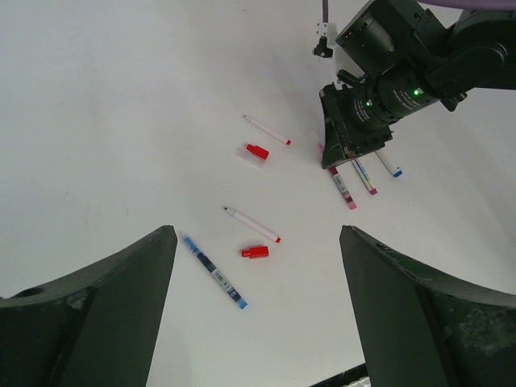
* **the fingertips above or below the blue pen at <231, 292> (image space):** above
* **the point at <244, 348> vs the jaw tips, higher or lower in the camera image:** lower
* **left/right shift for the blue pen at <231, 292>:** left 0.03 metres
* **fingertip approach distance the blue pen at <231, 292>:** 0.07 metres
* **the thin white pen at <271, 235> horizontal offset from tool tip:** right 0.02 metres
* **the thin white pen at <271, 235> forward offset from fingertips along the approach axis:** 0.15 metres
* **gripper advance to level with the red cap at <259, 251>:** 0.12 metres
